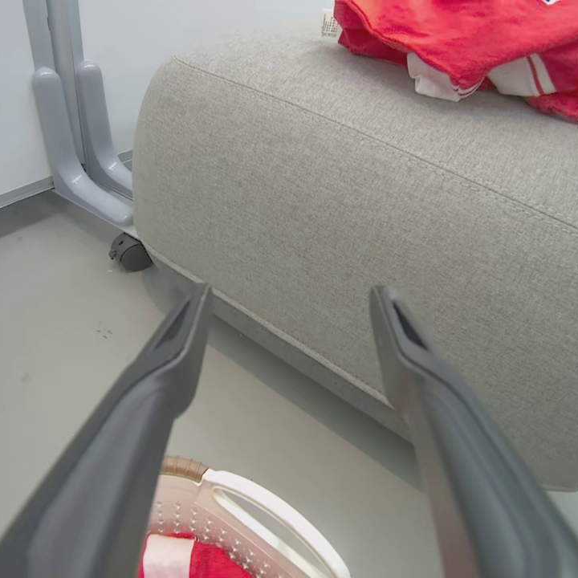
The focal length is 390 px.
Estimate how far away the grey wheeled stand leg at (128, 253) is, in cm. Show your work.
Actual span ≈ 5.7 cm
Opposite edges: (114, 239), (144, 268)
Apparent span = sqrt((144 - 114)^2 + (268 - 239)^2) = 42 px
Depth = focal length * actual span / apparent span = 390 * 5.7 / 42 = 52.9 cm
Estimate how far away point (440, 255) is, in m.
0.271
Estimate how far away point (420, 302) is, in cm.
28.8
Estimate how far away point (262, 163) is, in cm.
31.6
